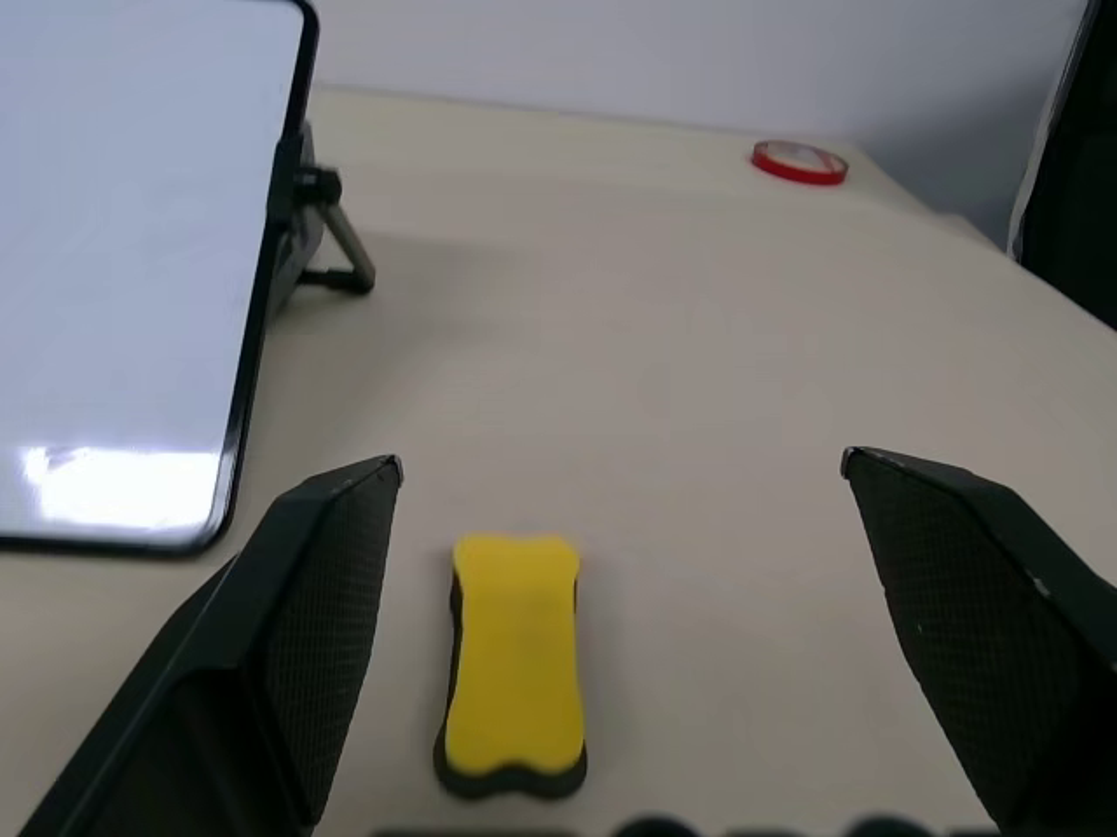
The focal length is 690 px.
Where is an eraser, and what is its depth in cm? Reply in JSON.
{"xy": [510, 663], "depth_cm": 17.0}
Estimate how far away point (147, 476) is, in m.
0.199
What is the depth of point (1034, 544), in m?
0.069
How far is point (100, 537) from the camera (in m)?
0.194
